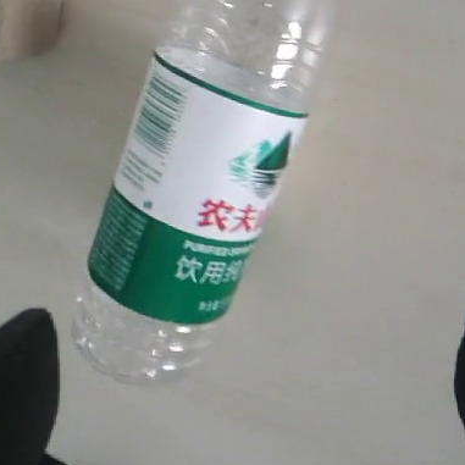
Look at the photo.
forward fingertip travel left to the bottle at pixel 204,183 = 9.6 cm.
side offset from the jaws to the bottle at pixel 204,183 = Left 1.8 cm.
